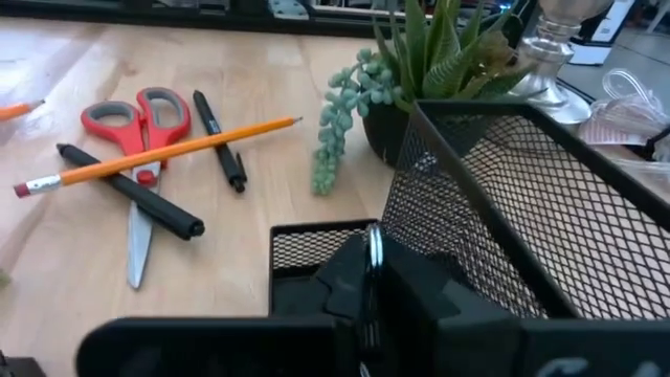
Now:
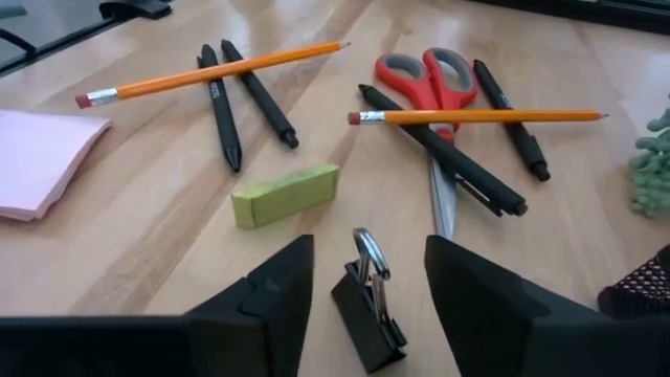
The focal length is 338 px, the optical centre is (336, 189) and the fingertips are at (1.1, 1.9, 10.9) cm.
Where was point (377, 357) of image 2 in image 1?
out of view
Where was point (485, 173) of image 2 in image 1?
[169, 205]
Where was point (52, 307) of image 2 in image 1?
out of view
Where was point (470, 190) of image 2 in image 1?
[162, 223]
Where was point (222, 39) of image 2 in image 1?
out of view
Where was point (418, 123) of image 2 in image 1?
[108, 174]
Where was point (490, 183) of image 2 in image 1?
[173, 213]
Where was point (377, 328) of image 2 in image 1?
out of view
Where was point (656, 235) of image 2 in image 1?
[327, 208]
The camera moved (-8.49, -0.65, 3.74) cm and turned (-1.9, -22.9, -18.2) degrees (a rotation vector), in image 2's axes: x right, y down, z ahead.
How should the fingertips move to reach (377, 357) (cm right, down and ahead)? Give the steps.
Same point in image 1: out of view, so can't triangulate
Depth by eye ≈ 10.9 cm
Right of the camera = (x - centre x) * depth / focal length = (377 - 336) * 10.9 / 338 = 1.3 cm
Down from the camera = (y - centre y) * depth / focal length = (357 - 189) * 10.9 / 338 = 5.4 cm
From the fingertips = (right, down, depth) - fingertips = (1.3, 5.4, 10.9) - (1.1, 1.9, 10.9) = (0.2, 3.5, 0.0) cm
If I closed now, would that point be between the fingertips? no
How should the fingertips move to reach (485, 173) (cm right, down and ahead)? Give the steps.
Same point in image 1: (169, 205)
Lens distortion: small
With the camera's turn undone = (169, 205) rotated by (1.9, 22.9, 18.2) degrees = (319, 165)
Parallax in x = 319 - 485 = -166 px
Pixels from centre = 319 - 336 = -17 px
Depth = (focal length * move right - pixels from centre * move ahead) / parallax = (338 * (-8.49) - (-17) * 3.74) / (-166) = (-2869.62 - (-63.58)) / (-166) = -2806.04 / (-166) = 16.9 cm
Right of the camera = (x - centre x) * depth / focal length = (485 - 336) * 16.9 / 338 = 7.4 cm
Down from the camera = (y - centre y) * depth / focal length = (173 - 189) * 16.9 / 338 = -0.8 cm
From the fingertips = (right, down, depth) - fingertips = (7.4, -0.8, 16.9) - (1.1, 1.9, 10.9) = (6.3, -2.7, 6.0) cm
If I closed now, would that point be between the fingertips? no
